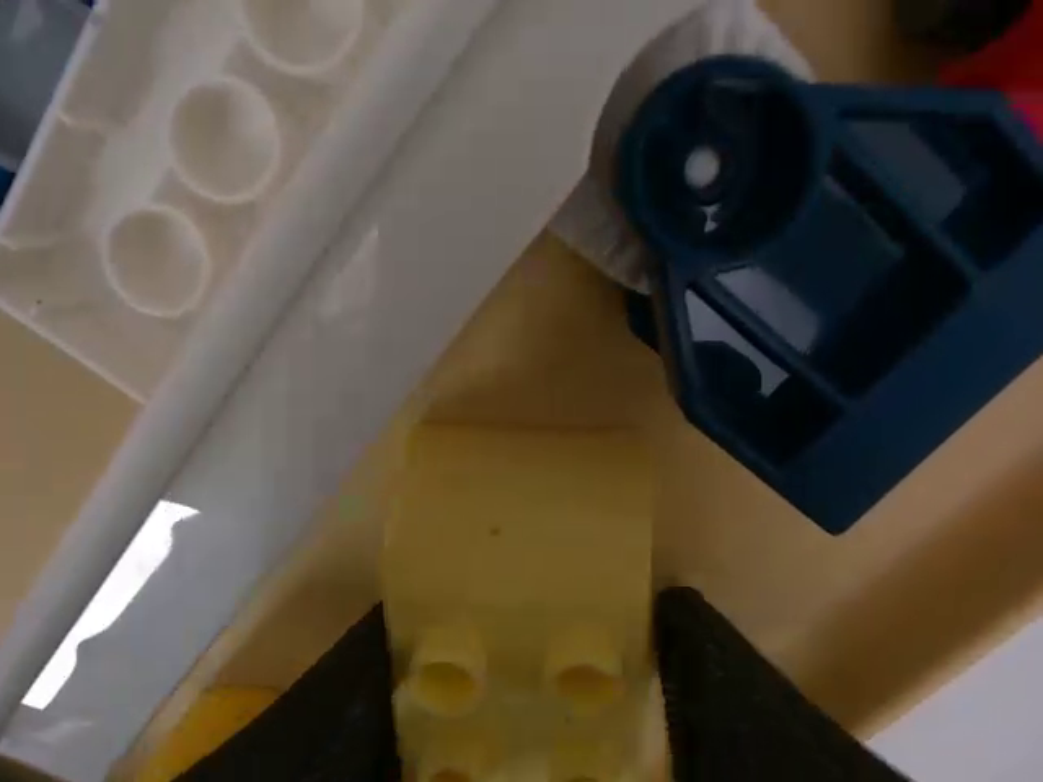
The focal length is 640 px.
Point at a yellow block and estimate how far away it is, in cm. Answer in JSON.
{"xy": [517, 530], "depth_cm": 7.5}
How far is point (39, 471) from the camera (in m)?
0.10
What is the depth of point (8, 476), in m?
0.10
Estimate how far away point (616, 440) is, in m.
0.09
